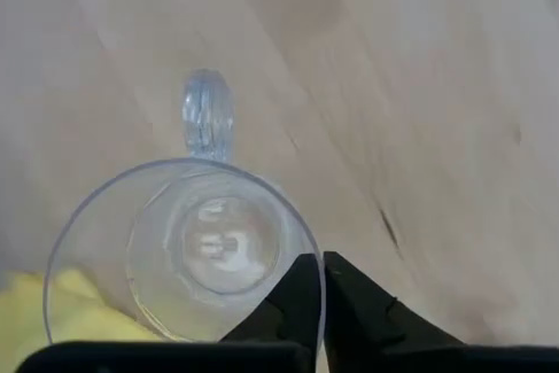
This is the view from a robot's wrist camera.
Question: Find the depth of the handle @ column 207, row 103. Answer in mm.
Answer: 239 mm

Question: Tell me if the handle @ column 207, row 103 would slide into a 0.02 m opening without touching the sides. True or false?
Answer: False

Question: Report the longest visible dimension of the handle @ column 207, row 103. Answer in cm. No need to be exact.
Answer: 6 cm

